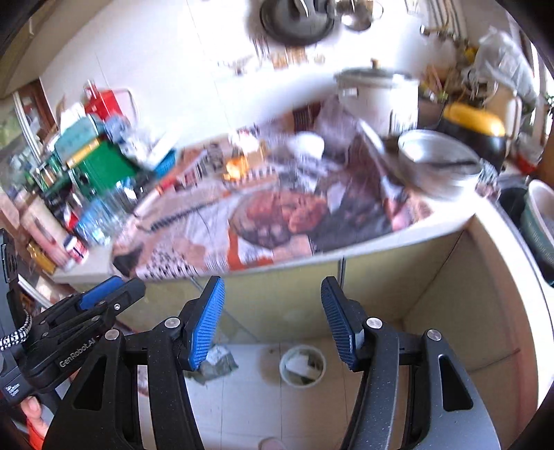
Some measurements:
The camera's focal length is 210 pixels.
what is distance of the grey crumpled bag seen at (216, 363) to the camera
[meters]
0.872

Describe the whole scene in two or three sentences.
A wrist or hand-held camera looks at a cluttered kitchen, with black gripper fingers in the foreground. A counter with a patterned covering holds pots, bowls and assorted items, and more cookware hangs on the pale wall. Below the counter is a tiled floor with a round, whitish object on it.

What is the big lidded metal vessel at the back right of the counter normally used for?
It is normally used for cooking food such as soups or stews in large amounts.

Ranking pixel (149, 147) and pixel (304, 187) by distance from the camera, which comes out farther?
pixel (149, 147)

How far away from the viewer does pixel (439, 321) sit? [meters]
0.480

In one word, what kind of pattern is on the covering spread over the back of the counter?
Floral

